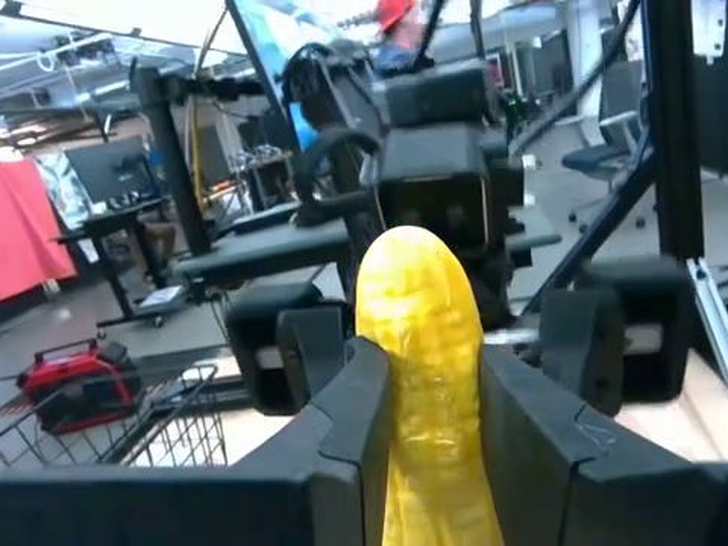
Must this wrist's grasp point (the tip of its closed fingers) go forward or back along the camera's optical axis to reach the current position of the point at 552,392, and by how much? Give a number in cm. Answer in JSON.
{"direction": "back", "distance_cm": 3.1}

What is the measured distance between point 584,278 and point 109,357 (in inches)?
112.41

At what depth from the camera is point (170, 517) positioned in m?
0.037

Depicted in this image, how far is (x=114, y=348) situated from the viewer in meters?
2.713

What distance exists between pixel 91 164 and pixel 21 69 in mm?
2114

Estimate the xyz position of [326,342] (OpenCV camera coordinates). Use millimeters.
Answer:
(-14, 27, 190)

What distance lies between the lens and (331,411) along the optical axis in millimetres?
72

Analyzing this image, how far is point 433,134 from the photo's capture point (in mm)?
200

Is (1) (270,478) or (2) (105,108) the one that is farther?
(2) (105,108)

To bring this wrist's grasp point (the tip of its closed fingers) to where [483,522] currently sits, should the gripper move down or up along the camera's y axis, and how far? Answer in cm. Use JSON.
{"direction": "down", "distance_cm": 3.1}

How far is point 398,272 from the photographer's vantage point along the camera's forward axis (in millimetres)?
105

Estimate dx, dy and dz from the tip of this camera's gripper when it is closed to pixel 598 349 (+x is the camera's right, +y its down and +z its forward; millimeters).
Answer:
(67, 7, 61)

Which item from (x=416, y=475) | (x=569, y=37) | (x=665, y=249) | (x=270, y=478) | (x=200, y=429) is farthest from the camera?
(x=569, y=37)

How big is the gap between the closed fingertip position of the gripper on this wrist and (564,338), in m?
0.081

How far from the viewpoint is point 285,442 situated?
0.064m

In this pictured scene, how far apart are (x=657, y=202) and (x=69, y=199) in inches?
160.65

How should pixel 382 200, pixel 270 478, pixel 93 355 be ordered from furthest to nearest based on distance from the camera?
pixel 93 355 > pixel 382 200 > pixel 270 478

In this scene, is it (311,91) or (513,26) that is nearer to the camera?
(311,91)

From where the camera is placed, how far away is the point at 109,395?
262.3 centimetres

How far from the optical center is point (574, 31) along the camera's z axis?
14.355ft

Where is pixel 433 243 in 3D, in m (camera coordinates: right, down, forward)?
(0.015, -0.007, 0.109)

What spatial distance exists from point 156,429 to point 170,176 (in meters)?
0.568

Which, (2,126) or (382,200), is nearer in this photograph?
(382,200)

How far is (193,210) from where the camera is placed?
108.0 cm

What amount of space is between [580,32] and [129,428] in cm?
495.5

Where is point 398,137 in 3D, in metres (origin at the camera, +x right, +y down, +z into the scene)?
(0.014, -0.056, 0.205)

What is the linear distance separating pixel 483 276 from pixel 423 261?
0.106m
